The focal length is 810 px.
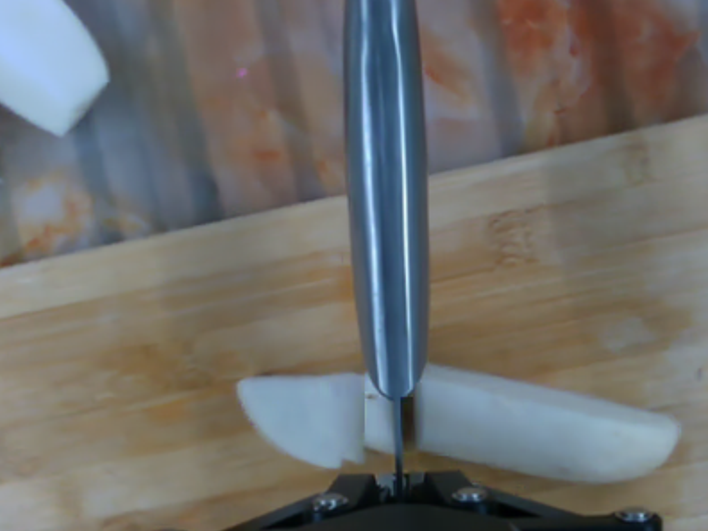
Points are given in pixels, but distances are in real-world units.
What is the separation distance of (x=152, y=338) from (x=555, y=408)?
15.0cm

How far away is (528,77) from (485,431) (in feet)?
0.436

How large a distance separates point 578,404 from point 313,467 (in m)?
0.100

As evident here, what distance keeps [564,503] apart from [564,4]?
186mm

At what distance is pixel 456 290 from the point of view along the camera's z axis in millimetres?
294

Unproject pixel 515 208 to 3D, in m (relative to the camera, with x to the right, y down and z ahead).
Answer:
(0.059, -0.021, 0.290)

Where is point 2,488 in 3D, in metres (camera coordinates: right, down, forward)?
(-0.134, 0.086, 0.319)

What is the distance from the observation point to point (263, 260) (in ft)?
0.991

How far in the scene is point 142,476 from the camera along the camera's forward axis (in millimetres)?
312

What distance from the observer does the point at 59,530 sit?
317mm

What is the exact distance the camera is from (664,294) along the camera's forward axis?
28.4 centimetres

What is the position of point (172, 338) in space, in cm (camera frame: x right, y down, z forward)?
(-6.8, 2.7, 30.8)

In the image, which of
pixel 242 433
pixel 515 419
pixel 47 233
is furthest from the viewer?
pixel 47 233

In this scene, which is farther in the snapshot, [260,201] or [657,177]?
[260,201]

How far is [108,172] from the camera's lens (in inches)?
12.80

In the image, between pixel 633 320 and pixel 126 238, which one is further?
pixel 126 238

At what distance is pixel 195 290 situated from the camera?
0.306 meters

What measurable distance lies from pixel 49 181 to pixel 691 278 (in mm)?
247

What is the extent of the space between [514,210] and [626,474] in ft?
0.335

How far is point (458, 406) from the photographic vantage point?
0.931ft

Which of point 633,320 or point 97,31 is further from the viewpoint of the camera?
point 97,31

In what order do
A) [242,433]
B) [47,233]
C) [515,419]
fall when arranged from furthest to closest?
[47,233] → [242,433] → [515,419]

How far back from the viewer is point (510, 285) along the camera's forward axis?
11.47 inches
